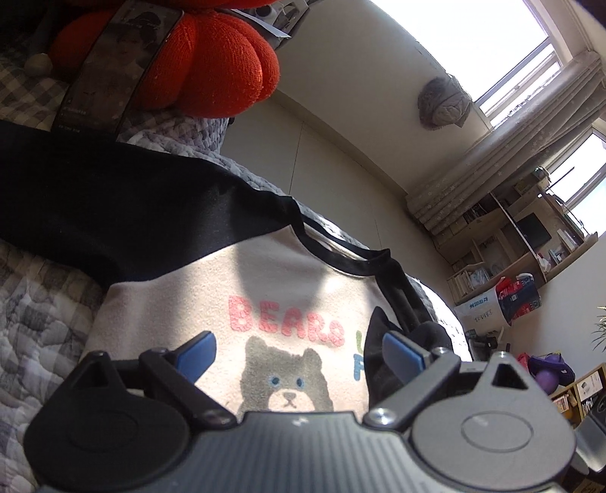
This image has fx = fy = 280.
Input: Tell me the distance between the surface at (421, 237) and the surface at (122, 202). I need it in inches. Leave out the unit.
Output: 86.5
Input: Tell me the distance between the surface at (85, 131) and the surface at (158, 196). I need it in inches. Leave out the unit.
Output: 4.3
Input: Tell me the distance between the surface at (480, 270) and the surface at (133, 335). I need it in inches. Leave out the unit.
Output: 86.8
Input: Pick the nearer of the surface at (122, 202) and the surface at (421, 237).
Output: surface at (122, 202)
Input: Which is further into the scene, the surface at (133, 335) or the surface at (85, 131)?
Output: surface at (85, 131)
